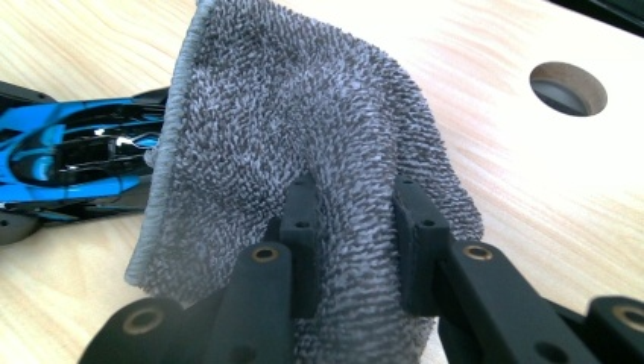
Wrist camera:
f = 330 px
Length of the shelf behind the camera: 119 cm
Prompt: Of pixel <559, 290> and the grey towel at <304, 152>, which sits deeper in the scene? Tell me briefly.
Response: Pixel <559, 290> lies farther out.

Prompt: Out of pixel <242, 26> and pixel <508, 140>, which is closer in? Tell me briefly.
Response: Pixel <242, 26> is nearer the lens.

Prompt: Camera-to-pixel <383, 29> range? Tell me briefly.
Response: Around 24.5 cm.

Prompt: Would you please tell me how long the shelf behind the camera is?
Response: The shelf behind the camera is 119 cm long.

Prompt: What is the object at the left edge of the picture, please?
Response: A blue and black toy car

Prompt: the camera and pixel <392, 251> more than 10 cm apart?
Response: No.

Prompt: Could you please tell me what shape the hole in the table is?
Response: The hole in the table is round.

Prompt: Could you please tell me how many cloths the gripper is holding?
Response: One cloth

